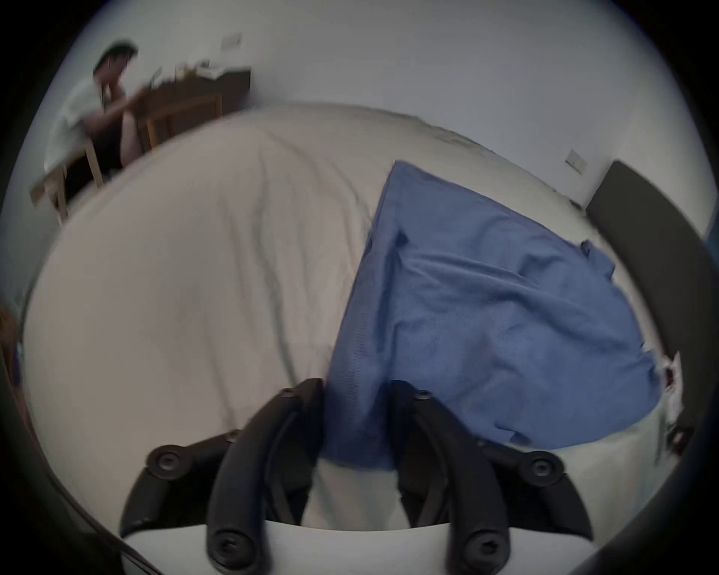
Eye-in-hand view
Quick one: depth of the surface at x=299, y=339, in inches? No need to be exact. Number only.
5
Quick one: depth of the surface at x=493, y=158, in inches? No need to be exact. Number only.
21
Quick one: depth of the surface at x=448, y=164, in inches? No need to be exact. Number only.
14
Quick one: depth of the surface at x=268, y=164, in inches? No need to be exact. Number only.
9
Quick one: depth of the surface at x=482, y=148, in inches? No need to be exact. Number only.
23
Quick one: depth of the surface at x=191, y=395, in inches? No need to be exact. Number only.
3
